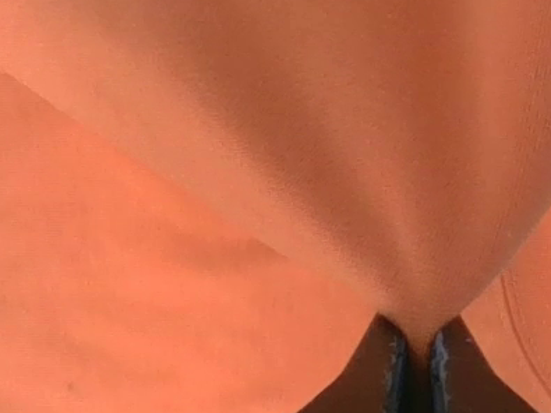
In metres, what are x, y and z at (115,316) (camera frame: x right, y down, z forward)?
(-0.053, 0.038, 0.326)

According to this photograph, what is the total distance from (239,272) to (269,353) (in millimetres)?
31

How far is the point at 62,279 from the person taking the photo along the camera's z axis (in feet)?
1.069

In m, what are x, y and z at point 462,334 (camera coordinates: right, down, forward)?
(0.025, 0.017, 0.119)

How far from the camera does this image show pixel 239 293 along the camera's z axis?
1.017 ft

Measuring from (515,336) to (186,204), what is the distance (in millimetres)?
117

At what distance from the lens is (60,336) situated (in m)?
0.335

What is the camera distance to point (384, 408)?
0.309 feet

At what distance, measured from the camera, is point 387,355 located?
0.366ft

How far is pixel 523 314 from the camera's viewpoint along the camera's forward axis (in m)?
0.286

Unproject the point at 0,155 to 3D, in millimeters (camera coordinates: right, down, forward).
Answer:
(-88, -17, 315)

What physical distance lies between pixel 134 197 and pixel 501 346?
13.1 centimetres

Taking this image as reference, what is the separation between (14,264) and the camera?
1.077 ft

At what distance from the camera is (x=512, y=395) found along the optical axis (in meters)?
0.094

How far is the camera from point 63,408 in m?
0.346
